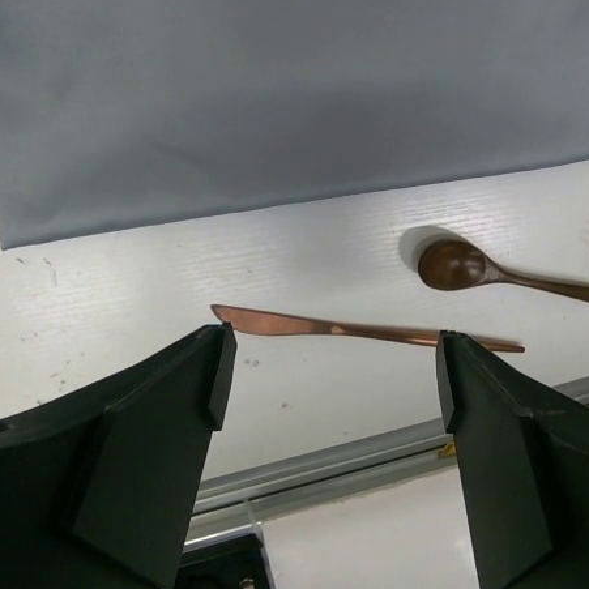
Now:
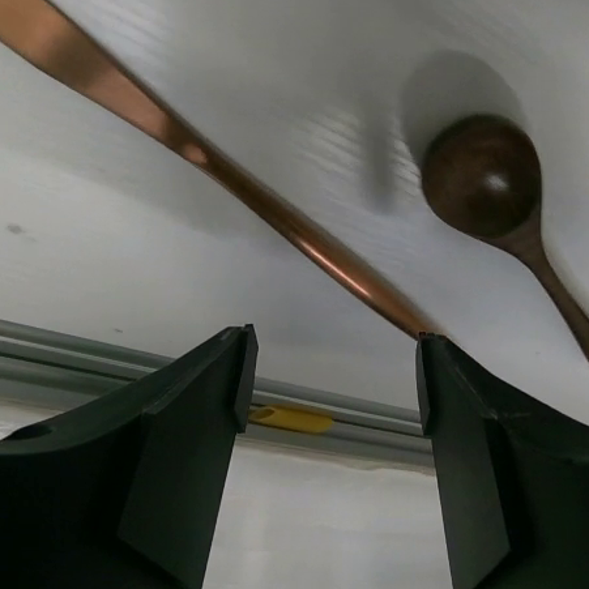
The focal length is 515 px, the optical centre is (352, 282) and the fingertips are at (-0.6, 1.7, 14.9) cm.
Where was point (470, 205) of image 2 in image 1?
[455, 277]
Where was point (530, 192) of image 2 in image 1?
[478, 255]
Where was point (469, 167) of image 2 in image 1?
[441, 264]
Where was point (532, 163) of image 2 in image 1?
[467, 246]
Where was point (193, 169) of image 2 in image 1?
[338, 337]
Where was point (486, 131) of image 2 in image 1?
[437, 248]
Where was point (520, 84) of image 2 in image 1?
[443, 223]
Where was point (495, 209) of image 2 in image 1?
[467, 271]
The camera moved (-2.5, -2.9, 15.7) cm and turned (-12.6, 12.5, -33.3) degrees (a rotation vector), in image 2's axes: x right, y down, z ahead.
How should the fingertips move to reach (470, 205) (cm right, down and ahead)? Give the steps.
In image 1: (455, 277)
Lens distortion: small
With the camera's turn undone = (455, 277) rotated by (12.6, -12.5, 33.3) degrees = (366, 195)
Disparity in x = 366 - 470 = -104 px
Pixels from centre = 366 - 352 = 14 px
Depth = (focal length × move right - pixels from centre × move ahead) / disparity = (515 × (-2.5) - 14 × 15.7) / (-104) = (-1287.5 - 219.8) / (-104) = -1507.3 / (-104) = 14.5 cm
Right of the camera = (x - centre x) × depth / focal length = (470 - 352) × 14.5 / 515 = 3.3 cm
Down from the camera = (y - centre y) × depth / focal length = (205 - 282) × 14.5 / 515 = -2.2 cm
From the fingertips = (right, down, depth) - fingertips = (3.3, -2.2, 14.5) - (-0.6, 1.7, 14.9) = (3.9, -3.9, -0.4) cm
Would closing now pinch that exact spot? no
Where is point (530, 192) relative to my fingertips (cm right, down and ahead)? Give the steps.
In image 1: (478, 255)
Lens distortion: small
With the camera's turn undone = (478, 255) rotated by (12.6, -12.5, 33.3) degrees = (397, 189)
Disparity in x = 397 - 530 = -133 px
Pixels from centre = 397 - 352 = 45 px
Depth = (focal length × move right - pixels from centre × move ahead) / disparity = (515 × (-2.5) - 45 × 15.7) / (-133) = (-1287.5 - 706.5) / (-133) = -1994 / (-133) = 15.0 cm
Right of the camera = (x - centre x) × depth / focal length = (530 - 352) × 15.0 / 515 = 5.2 cm
Down from the camera = (y - centre y) × depth / focal length = (192 - 282) × 15.0 / 515 = -2.6 cm
From the fingertips = (right, down, depth) - fingertips = (5.2, -2.6, 15.0) - (-0.6, 1.7, 14.9) = (5.8, -4.3, 0.1) cm
Would closing now pinch that exact spot? no
